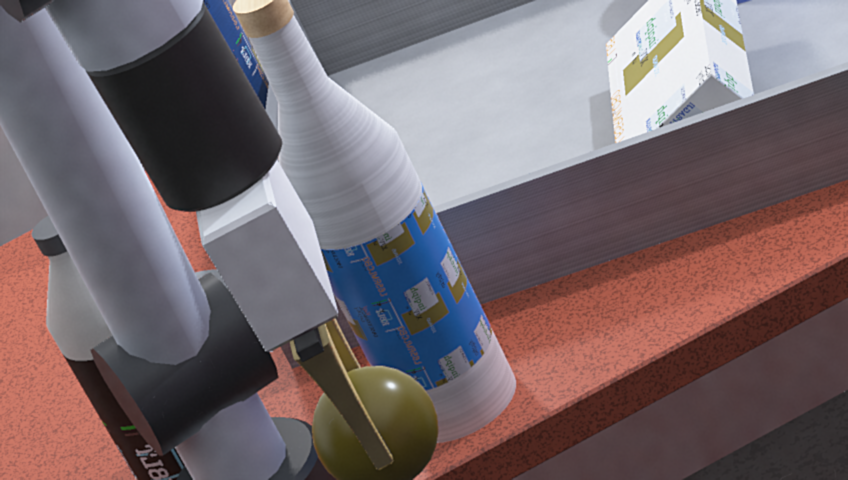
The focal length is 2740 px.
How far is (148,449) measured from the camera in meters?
1.710

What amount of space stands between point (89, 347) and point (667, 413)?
38.18 inches

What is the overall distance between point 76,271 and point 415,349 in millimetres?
213

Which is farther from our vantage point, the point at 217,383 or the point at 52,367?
the point at 52,367

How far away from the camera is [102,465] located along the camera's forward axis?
1.801m

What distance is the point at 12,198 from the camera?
2.266 meters

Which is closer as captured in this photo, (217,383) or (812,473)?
(217,383)

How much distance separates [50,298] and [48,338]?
0.984 ft

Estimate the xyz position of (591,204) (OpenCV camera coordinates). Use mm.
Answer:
(106, -22, 1736)

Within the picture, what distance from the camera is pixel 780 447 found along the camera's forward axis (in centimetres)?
255.0

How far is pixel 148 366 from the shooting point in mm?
1586

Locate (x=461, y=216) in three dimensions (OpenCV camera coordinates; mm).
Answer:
(24, -15, 1742)

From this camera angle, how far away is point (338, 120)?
61.80 inches

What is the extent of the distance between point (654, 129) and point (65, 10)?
673 mm

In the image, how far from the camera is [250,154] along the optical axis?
45.06 inches

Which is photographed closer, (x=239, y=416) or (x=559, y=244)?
(x=239, y=416)

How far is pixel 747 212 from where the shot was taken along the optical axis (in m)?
1.738
